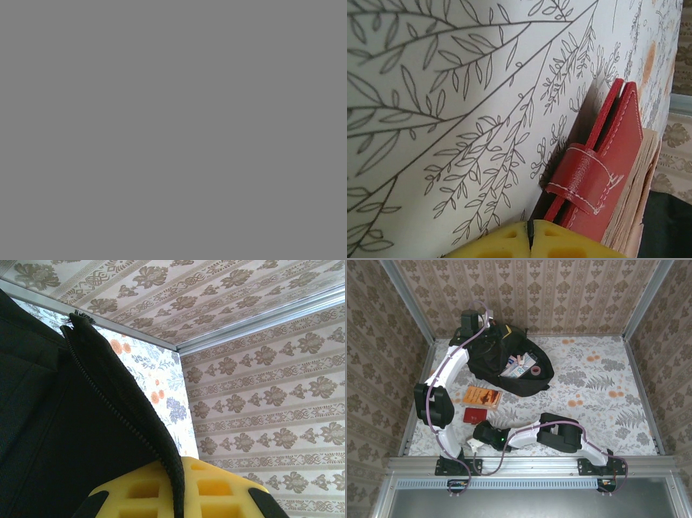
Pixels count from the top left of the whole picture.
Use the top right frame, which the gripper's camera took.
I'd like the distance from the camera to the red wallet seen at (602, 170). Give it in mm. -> ~99 millimetres.
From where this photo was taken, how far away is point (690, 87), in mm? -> ~580 millimetres.
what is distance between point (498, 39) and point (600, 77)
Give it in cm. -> ~8.5 centimetres.
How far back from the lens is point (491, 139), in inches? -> ~2.8 inches.
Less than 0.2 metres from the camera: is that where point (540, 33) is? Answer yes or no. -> Yes.
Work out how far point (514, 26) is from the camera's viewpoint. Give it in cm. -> ~6.8 centimetres.
